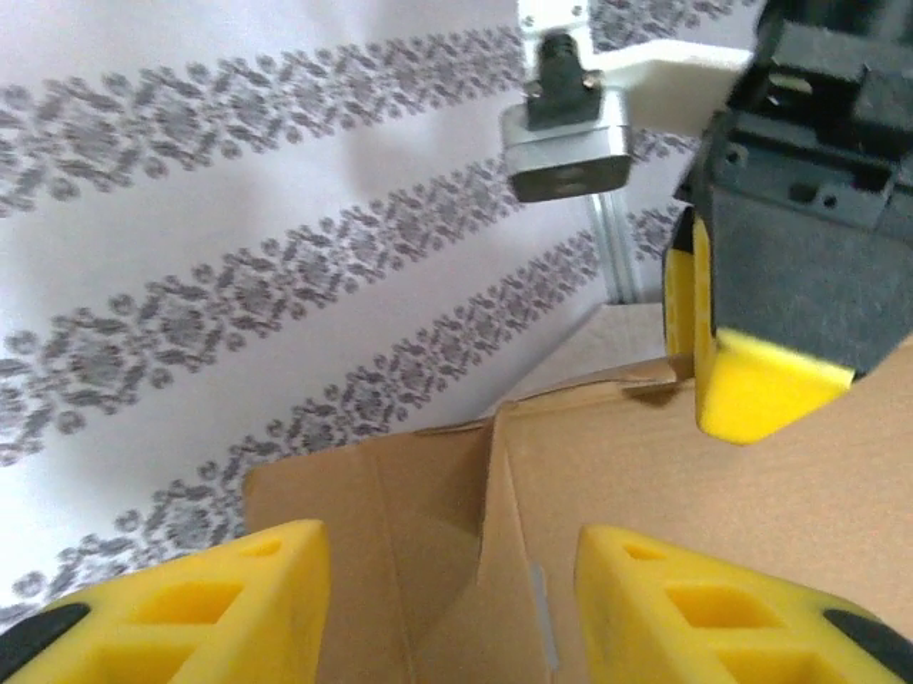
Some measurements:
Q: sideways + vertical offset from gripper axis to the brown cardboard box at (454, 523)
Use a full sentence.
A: The in-plane displacement from the gripper axis to the brown cardboard box at (454, 523) amounts to 0.001 m right and 0.070 m down.
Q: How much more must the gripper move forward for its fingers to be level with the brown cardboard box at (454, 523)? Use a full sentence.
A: The approach-axis offset between the TCP and the brown cardboard box at (454, 523) is 0.080 m.
